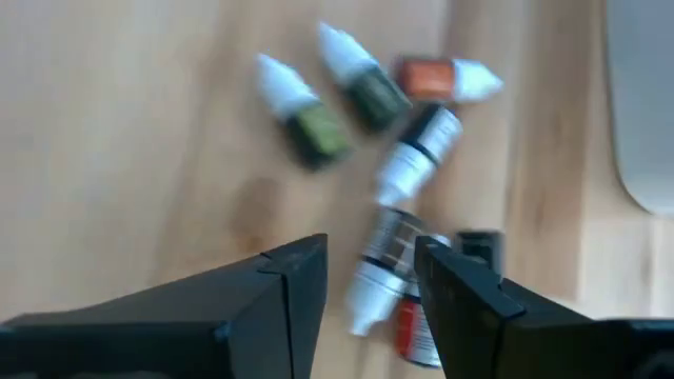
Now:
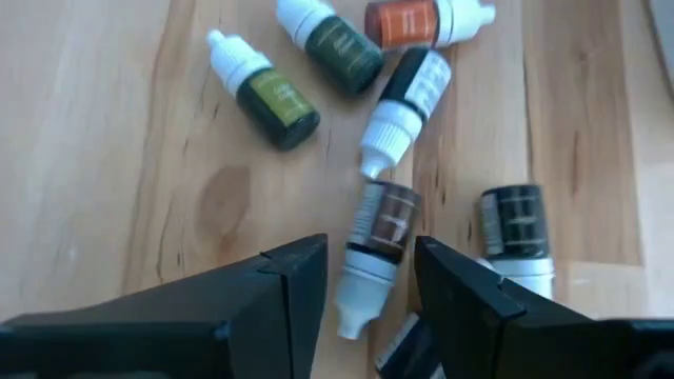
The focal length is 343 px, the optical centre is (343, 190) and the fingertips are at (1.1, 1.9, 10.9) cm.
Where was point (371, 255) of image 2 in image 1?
[383, 269]
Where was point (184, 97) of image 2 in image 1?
[226, 107]
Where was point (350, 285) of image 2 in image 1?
[363, 292]
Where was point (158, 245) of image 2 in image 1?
[191, 242]
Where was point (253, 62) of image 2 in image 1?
[304, 96]
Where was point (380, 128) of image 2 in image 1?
[397, 166]
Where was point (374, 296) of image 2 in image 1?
[382, 303]
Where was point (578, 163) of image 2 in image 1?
[542, 212]
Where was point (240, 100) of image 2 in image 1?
[286, 125]
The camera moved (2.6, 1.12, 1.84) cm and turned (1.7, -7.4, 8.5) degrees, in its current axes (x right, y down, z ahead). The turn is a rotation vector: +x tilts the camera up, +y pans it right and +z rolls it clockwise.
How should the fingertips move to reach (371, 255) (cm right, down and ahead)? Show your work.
Match in image 1: (383, 269)
Lens distortion: small
Without the rotation = (383, 269) rotated by (-1.7, 7.4, -8.5) degrees = (442, 272)
Disparity in x = 442 - 371 = 71 px
Pixels from centre = 442 - 343 = 99 px
Depth = (focal length * move right - pixels from centre * move ahead) / disparity = (343 * 2.6 - 99 * 1.84) / 71 = (891.8 - 182.16) / 71 = 709.64 / 71 = 10.0 cm
Right of the camera = (x - centre x) * depth / focal length = (371 - 343) * 10.0 / 343 = 0.8 cm
Down from the camera = (y - centre y) * depth / focal length = (255 - 190) * 10.0 / 343 = 1.9 cm
From the fingertips = (right, down, depth) - fingertips = (0.8, 1.9, 10.0) - (1.1, 1.9, 10.9) = (-0.3, 0.0, -0.9) cm
If I closed now, would that point be between the fingertips? yes
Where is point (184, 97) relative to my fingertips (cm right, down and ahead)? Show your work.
Match in image 1: (226, 107)
Lens distortion: small
Without the rotation = (226, 107) rotated by (-1.7, 7.4, -8.5) degrees = (264, 135)
Disparity in x = 264 - 184 = 80 px
Pixels from centre = 264 - 343 = -79 px
Depth = (focal length * move right - pixels from centre * move ahead) / disparity = (343 * 2.6 - (-79) * 1.84) / 80 = (891.8 - (-145.36)) / 80 = 1037.16 / 80 = 13.0 cm
Right of the camera = (x - centre x) * depth / focal length = (184 - 343) * 13.0 / 343 = -6.0 cm
Down from the camera = (y - centre y) * depth / focal length = (97 - 190) * 13.0 / 343 = -3.5 cm
From the fingertips = (right, down, depth) - fingertips = (-6.0, -3.5, 13.0) - (1.1, 1.9, 10.9) = (-7.1, -5.4, 2.1) cm
If I closed now, would that point be between the fingertips? no
